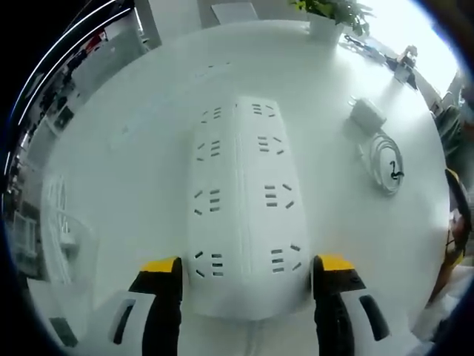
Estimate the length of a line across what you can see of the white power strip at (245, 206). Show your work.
Physical span ≈ 8.5 cm
Edge pixels: (187, 206), (303, 206)
Span in the image = 303 − 187 = 116 px
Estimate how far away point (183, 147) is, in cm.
16.4
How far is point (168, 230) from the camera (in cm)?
13.0
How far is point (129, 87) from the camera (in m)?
0.260
